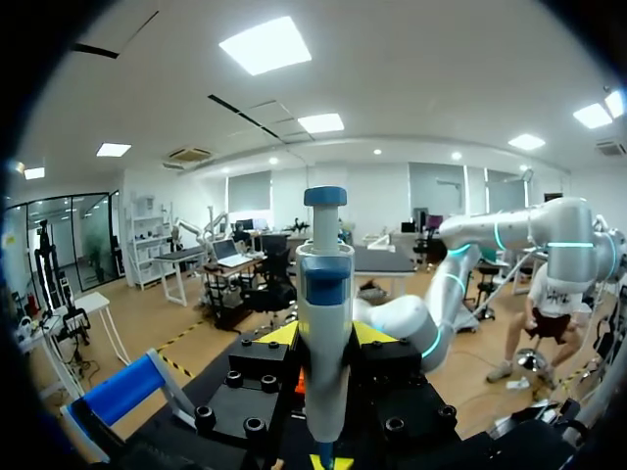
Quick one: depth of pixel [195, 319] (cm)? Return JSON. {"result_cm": 223.1}
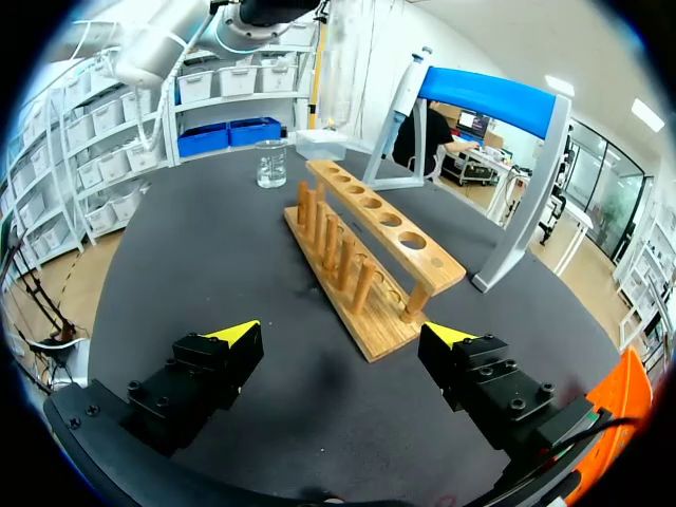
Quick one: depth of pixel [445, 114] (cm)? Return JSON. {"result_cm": 253.8}
